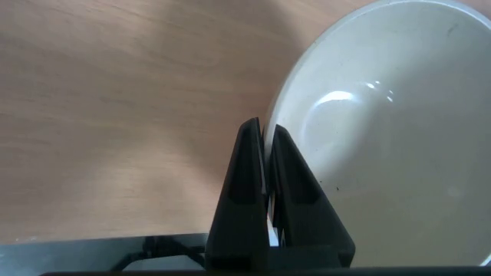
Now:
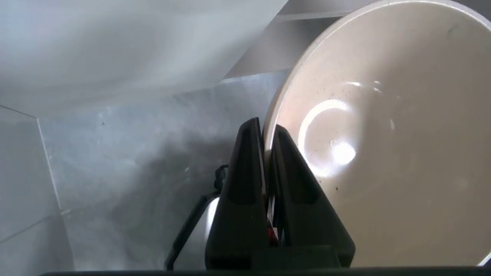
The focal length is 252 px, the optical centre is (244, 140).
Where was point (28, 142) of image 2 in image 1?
out of view
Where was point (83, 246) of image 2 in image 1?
out of view
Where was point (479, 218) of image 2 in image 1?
out of view
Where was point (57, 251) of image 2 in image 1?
out of view
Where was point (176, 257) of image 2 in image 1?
out of view
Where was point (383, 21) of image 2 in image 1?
moved
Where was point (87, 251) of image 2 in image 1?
out of view
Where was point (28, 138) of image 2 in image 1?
out of view
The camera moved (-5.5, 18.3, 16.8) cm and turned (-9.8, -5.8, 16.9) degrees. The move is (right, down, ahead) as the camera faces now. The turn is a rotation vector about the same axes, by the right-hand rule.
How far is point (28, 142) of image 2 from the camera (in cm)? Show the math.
Same point in image 1: out of view, so can't triangulate
Depth by eye ≈ 51.7 cm
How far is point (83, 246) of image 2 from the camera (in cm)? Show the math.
Same point in image 1: out of view, so can't triangulate
Depth by eye ≈ 60.5 cm
